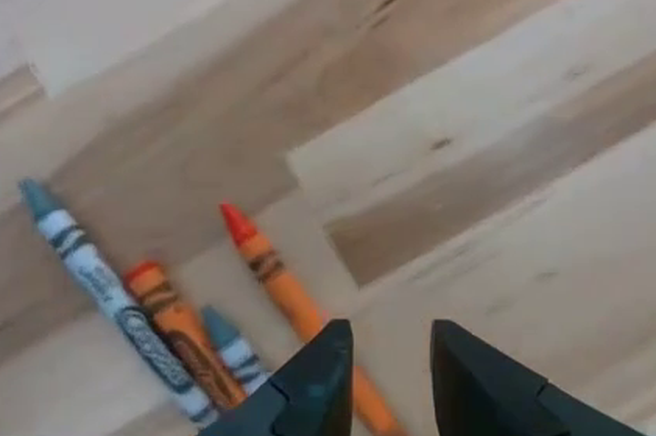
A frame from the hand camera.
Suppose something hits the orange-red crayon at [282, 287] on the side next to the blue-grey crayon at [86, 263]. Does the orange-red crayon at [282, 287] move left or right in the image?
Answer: Right.
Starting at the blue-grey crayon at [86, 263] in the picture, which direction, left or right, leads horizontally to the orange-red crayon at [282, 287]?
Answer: Right.
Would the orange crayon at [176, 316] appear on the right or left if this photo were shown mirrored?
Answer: Right.
